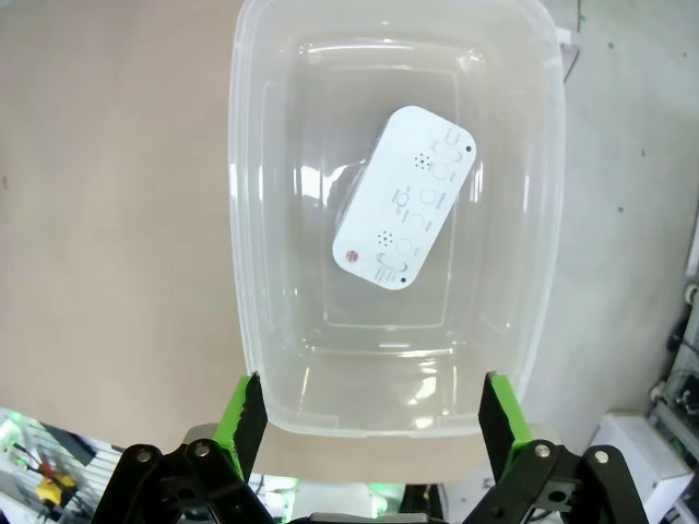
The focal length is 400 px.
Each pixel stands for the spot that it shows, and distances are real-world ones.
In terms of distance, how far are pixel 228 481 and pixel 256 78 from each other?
230 millimetres

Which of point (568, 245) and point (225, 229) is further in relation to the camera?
point (568, 245)

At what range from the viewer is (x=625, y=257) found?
3.624 feet

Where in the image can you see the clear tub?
[246,273]

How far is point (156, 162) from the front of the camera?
334 mm

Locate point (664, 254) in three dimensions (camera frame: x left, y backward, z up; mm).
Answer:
(-1146, -1121, 61)

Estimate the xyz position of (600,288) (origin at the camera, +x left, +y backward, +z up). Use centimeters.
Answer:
(-86.3, -118.2, -5.9)

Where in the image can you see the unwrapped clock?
(406,195)

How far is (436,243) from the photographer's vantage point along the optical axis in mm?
350

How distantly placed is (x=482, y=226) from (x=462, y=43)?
0.166 metres

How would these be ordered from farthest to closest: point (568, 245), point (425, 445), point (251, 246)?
point (568, 245), point (425, 445), point (251, 246)

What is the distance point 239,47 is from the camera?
21.1 cm

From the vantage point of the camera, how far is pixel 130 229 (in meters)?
0.354

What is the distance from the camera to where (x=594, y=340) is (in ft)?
4.172

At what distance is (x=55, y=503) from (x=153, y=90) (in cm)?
90.1

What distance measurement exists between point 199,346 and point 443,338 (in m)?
0.249

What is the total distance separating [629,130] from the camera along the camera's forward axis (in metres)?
0.603

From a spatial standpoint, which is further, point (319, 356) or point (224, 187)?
point (319, 356)

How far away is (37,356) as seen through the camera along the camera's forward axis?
40.7 centimetres
